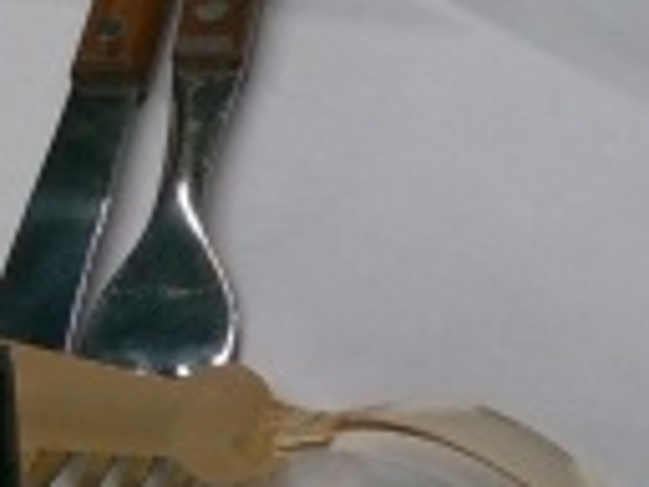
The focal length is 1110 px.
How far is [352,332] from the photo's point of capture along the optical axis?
0.538 feet

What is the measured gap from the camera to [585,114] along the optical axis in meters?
0.192

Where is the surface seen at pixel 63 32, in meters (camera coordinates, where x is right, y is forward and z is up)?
(-0.051, 0.222, 0.041)

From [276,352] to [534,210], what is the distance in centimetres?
4.8

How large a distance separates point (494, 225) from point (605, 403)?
0.037 meters

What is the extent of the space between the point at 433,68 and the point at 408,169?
2.7 cm

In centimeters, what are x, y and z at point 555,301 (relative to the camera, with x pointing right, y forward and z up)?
(3.5, 16.4, -0.9)

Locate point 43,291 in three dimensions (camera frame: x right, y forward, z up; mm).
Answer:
(-43, 170, -8)

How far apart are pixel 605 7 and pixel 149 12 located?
3.37 inches

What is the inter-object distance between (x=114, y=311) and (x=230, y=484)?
1.61 inches

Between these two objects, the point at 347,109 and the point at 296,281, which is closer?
the point at 296,281

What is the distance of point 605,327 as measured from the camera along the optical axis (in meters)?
0.160

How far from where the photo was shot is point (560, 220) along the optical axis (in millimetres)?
175

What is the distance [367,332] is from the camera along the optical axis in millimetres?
164

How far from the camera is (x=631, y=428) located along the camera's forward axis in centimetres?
14.8

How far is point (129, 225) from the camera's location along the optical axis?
181 mm

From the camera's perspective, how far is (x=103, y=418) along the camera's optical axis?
138 millimetres

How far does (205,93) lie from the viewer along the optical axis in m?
0.196
